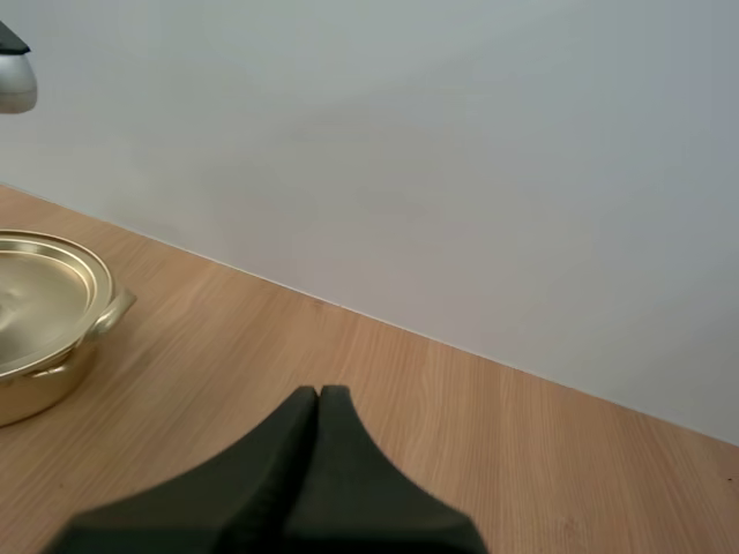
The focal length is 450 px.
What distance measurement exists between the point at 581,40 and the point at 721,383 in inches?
14.53

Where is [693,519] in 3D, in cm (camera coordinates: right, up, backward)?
(28.6, -21.3, -39.5)

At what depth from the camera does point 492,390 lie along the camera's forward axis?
1.521 ft

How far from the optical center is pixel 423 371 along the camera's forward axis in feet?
1.516

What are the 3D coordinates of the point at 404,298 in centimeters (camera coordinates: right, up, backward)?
(3.5, -1.8, -48.5)

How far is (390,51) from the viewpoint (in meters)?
0.359

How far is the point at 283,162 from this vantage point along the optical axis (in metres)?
0.432

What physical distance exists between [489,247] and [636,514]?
26.7cm

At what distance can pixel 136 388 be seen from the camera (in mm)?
363

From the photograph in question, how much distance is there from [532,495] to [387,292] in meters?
0.235

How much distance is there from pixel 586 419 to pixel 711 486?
125 millimetres

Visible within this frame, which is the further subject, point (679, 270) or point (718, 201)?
point (679, 270)

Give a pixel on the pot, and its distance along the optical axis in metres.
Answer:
[47, 347], 0.292 metres

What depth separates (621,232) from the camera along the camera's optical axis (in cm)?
39.4

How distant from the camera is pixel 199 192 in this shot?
1.556 feet

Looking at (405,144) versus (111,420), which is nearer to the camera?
(111,420)

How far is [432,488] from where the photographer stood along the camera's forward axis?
0.357 meters

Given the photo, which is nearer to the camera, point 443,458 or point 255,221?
point 443,458
